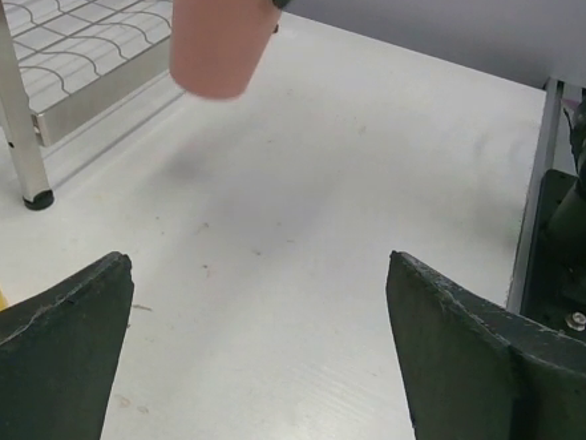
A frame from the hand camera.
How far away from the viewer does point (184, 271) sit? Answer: About 38.6 cm
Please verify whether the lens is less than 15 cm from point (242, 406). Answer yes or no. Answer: No
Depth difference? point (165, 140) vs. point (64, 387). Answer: About 39.1 cm
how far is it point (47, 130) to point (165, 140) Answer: About 12.5 cm
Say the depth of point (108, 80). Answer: About 41.9 cm
